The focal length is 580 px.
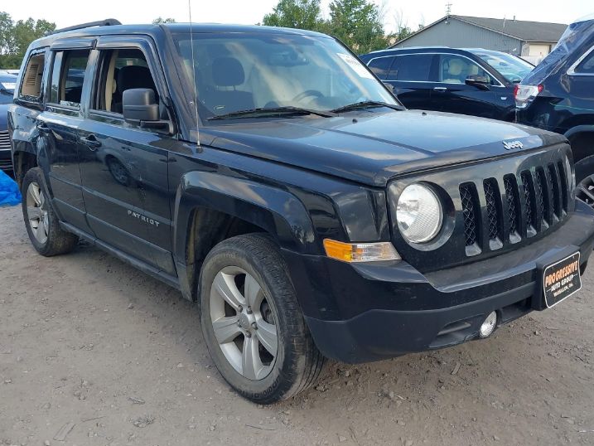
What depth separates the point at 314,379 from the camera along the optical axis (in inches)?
112

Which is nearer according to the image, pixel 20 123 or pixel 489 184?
pixel 489 184

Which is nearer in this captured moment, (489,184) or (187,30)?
(489,184)

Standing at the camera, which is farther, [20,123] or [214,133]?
[20,123]

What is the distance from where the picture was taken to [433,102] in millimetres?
8264

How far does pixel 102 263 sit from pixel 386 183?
3.58m

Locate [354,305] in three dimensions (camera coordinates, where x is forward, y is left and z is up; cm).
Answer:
(238, -24, -34)

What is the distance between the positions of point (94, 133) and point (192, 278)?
4.44 feet

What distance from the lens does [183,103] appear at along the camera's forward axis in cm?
323

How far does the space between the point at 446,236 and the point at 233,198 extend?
999 millimetres

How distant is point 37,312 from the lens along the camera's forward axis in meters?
4.23

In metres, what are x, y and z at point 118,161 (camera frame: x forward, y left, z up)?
(3.69, 1.14, 0.39)

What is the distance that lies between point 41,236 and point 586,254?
4506mm

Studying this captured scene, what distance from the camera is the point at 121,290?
4577 millimetres

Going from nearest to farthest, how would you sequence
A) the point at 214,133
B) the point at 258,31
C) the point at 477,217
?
the point at 477,217 < the point at 214,133 < the point at 258,31

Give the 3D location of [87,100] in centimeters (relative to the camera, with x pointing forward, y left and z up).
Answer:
(410, 149, 87)

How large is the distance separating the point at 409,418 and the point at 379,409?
16cm

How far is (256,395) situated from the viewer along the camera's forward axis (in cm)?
295

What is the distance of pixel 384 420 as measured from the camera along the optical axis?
287cm

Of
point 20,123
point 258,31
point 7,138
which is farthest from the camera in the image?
point 7,138

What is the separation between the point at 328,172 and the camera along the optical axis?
2456 millimetres

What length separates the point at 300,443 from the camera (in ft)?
8.95

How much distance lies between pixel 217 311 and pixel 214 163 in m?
0.81
